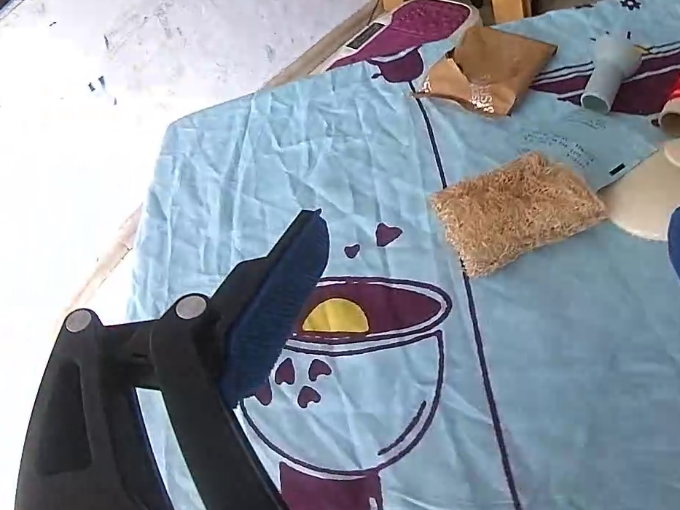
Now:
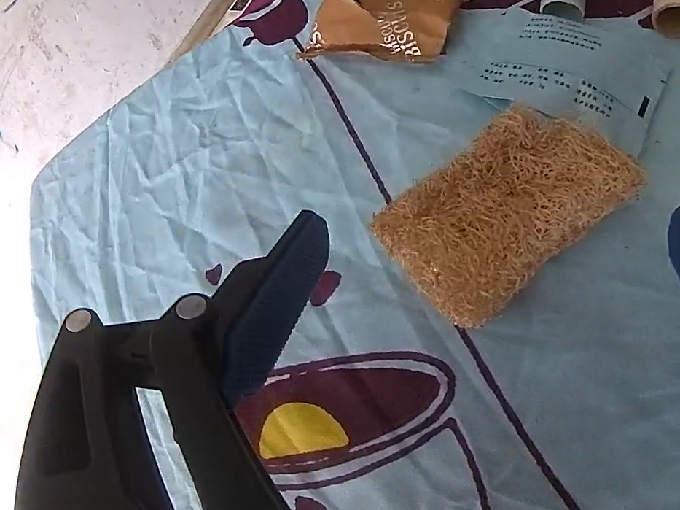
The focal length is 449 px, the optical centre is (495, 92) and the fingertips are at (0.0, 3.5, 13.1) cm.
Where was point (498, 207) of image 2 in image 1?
[507, 201]
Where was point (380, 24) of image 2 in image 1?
[471, 86]
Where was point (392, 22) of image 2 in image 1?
[479, 87]
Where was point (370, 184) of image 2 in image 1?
[438, 183]
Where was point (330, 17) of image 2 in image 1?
[439, 75]
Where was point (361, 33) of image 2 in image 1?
[457, 90]
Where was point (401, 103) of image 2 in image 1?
[472, 141]
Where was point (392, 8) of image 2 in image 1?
[482, 78]
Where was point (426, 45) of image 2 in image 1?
[498, 107]
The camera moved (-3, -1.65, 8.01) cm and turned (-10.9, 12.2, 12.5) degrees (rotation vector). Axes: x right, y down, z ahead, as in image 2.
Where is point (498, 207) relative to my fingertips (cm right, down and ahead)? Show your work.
Match in image 1: (507, 201)
Lens distortion: small
With the camera's turn undone = (507, 201) rotated by (10.9, -12.2, -12.5) degrees = (426, 120)
Disparity in y = 120 - 207 = -87 px
Pixels from centre = 120 - 92 = 28 px
Depth = (focal length · move down - pixels from centre · move ahead) / disparity = (449 · (-1.65) - 28 · 8.01) / (-87) = (-740.85 - 224.28) / (-87) = -965.13 / (-87) = 11.1 cm
Right of the camera = (x - centre x) · depth / focal length = (498 - 495) · 11.1 / 449 = 0.1 cm
Down from the camera = (y - centre y) · depth / focal length = (207 - 92) · 11.1 / 449 = 2.8 cm
Offset = (right, down, depth) - fingertips = (0.1, 2.8, 11.1) - (0.0, 3.5, 13.1) = (0.1, -0.7, -2.0) cm
If I closed now, would that point be between the fingertips? maybe
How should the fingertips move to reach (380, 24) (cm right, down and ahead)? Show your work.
Match in image 1: (471, 86)
Lens distortion: too large to triangulate
Estimated depth ≈ 18.4 cm
Right of the camera = (x - centre x) · depth / focal length = (380 - 495) · 18.4 / 449 = -4.7 cm
Down from the camera = (y - centre y) · depth / focal length = (24 - 92) · 18.4 / 449 = -2.8 cm
Offset = (right, down, depth) - fingertips = (-4.7, -2.8, 18.4) - (0.0, 3.5, 13.1) = (-4.7, -6.3, 5.3) cm
If I closed now, would that point be between the fingertips? no
